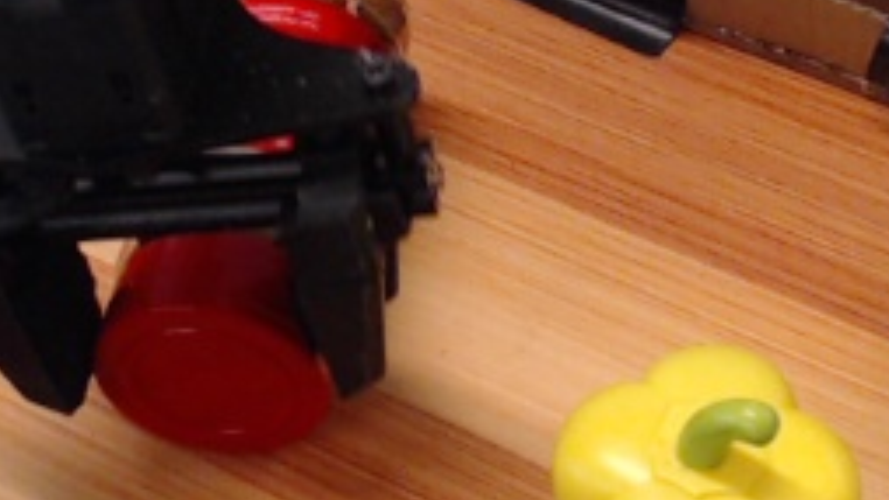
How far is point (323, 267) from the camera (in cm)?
35.8
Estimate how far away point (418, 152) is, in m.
0.361
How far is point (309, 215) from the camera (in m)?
0.351
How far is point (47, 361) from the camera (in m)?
0.387
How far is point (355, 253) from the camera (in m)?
0.355
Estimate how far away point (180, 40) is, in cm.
34.7
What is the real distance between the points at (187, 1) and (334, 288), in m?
0.054
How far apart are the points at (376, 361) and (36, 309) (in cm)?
6.3
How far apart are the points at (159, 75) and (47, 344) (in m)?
0.077
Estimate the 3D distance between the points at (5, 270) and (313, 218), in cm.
6.1
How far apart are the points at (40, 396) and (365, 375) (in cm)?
6.2
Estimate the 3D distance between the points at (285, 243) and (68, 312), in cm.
6.6
